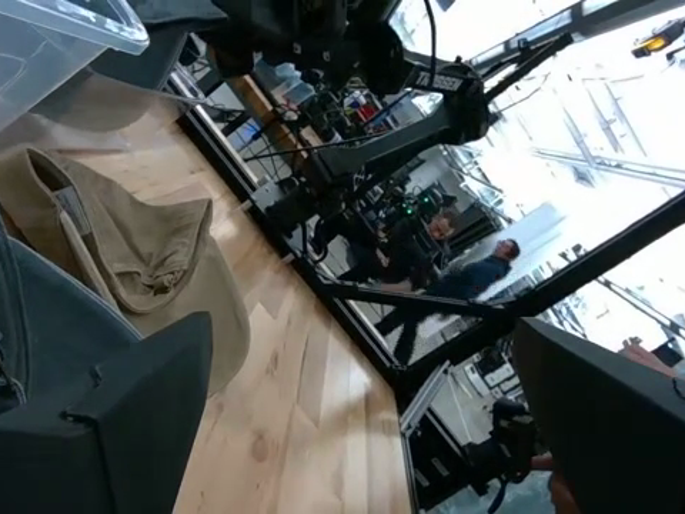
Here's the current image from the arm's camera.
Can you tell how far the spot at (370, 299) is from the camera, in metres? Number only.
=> 0.825
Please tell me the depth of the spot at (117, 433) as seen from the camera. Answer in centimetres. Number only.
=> 6.3
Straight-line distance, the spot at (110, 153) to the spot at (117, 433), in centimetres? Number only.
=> 52.3
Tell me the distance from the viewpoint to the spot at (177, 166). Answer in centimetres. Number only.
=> 65.8
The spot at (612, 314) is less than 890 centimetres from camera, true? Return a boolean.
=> true
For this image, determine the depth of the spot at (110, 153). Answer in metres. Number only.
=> 0.513
